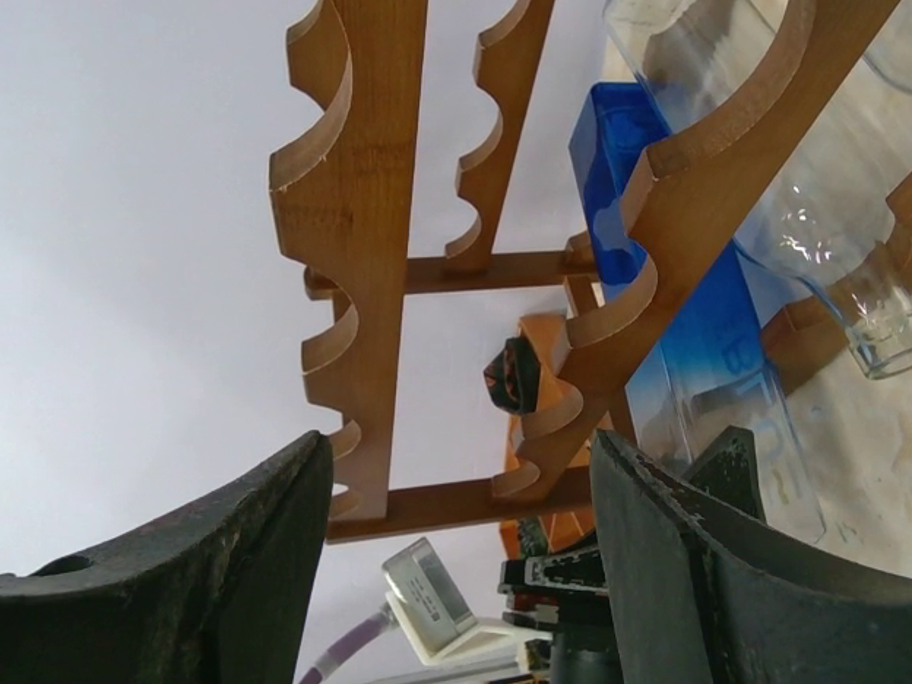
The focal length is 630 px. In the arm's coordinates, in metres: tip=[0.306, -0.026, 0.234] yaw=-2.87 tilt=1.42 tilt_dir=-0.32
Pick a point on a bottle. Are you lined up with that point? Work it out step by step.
Bottle: at (690, 41)
Where the gripper would land if lowered vertically: right of the image
Offset right in the image ~ -0.231 m
Offset up in the image ~ 0.132 m
Image right, in the arm's axes = (cos(yaw), sin(yaw)) = (cos(-2.87), sin(-2.87)) = (-0.963, -0.268)
Image up, in the arm's axes = (-sin(yaw), cos(yaw)) = (0.268, -0.963)
Move = offset right * image right + offset up * image up = -0.231 * (-0.963, -0.268) + 0.132 * (0.268, -0.963) = (0.258, -0.065) m
New position = tip + move = (0.306, -0.026) + (0.258, -0.065) = (0.564, -0.091) m
Distance to move = sqrt(0.258**2 + (-0.065)**2) = 0.266 m
Lined up (within 0.02 m)? 0.266 >= 0.02, so no
